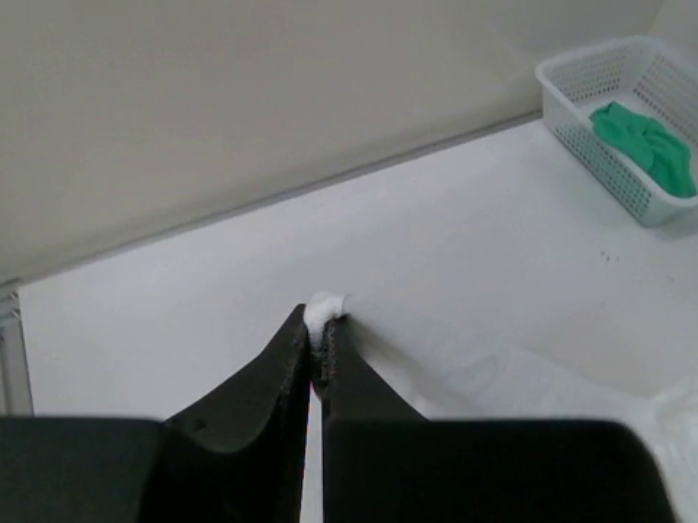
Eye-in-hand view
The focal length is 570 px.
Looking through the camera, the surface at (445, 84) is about 35.2 inches away.
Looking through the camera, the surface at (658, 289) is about 32.3 inches away.
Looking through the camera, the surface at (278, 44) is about 27.7 inches away.
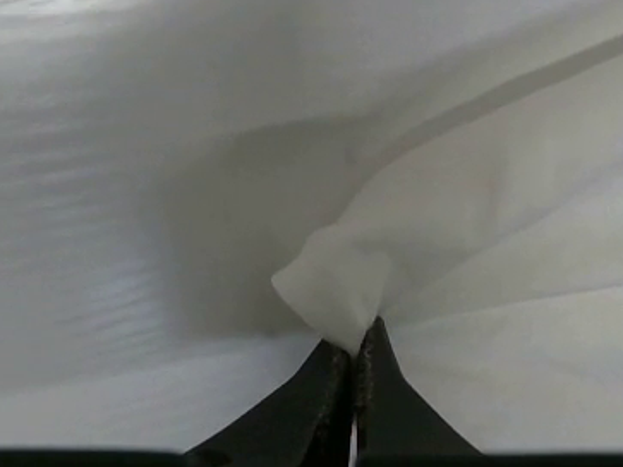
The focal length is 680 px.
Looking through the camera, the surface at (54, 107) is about 4.9 inches away.
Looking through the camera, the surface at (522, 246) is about 5.7 inches away.
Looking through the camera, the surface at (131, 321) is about 5.7 inches away.
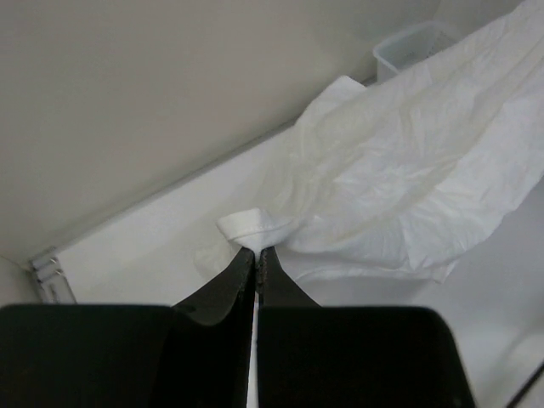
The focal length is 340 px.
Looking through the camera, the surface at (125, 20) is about 16.7 inches away.
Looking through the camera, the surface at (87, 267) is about 24.9 inches away.
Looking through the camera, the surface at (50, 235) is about 24.9 inches away.
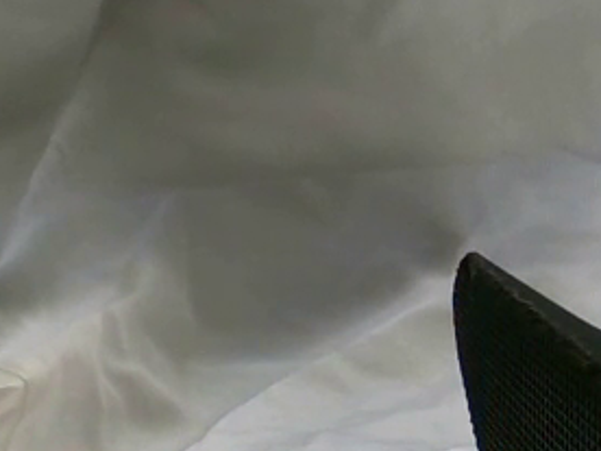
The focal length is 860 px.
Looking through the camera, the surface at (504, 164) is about 5.3 inches away.
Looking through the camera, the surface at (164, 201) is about 5.1 inches away.
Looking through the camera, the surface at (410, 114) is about 4.8 inches away.
